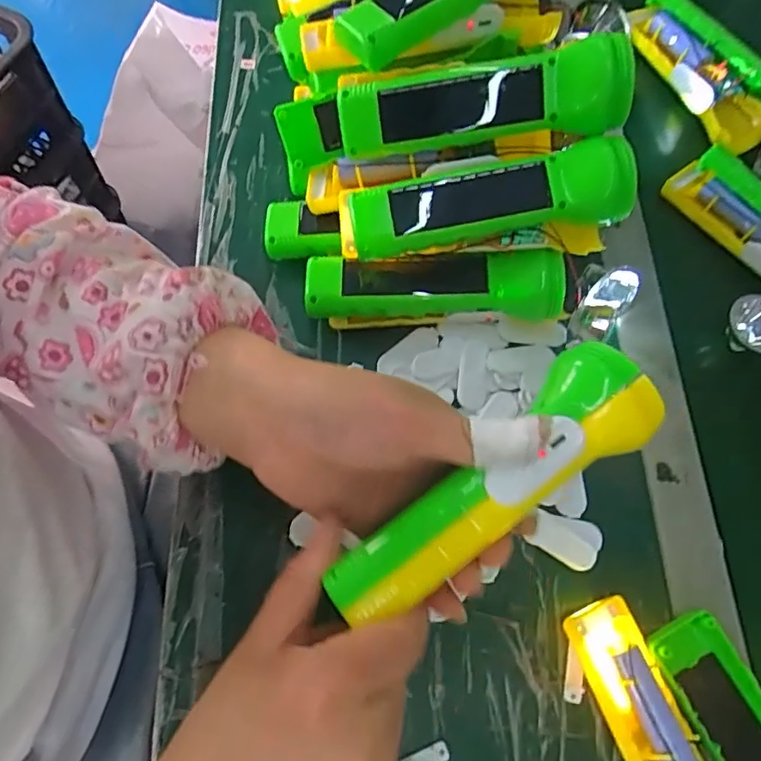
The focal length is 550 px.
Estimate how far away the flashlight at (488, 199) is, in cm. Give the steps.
Endpoints: (341, 232), (636, 173)
Actual size ≈ 17.9 cm
Apparent size = √((636 - 341)² + (232 - 173)²) = 301 px
Distance from the camera = focal length × actual size / apparent size = 550 × 17.9 / 301 = 32.7 cm
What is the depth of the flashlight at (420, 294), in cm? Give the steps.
Endpoints: (304, 294), (566, 283)
Actual size ≈ 16.9 cm
Apparent size = √((566 - 304)² + (294 - 283)²) = 262 px
Distance from the camera = focal length × actual size / apparent size = 550 × 16.9 / 262 = 35.5 cm
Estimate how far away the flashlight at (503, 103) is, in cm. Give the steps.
Endpoints: (341, 139), (635, 74)
Actual size ≈ 17.2 cm
Apparent size = √((635 - 341)² + (139 - 74)²) = 301 px
Distance from the camera = focal length × actual size / apparent size = 550 × 17.2 / 301 = 31.4 cm
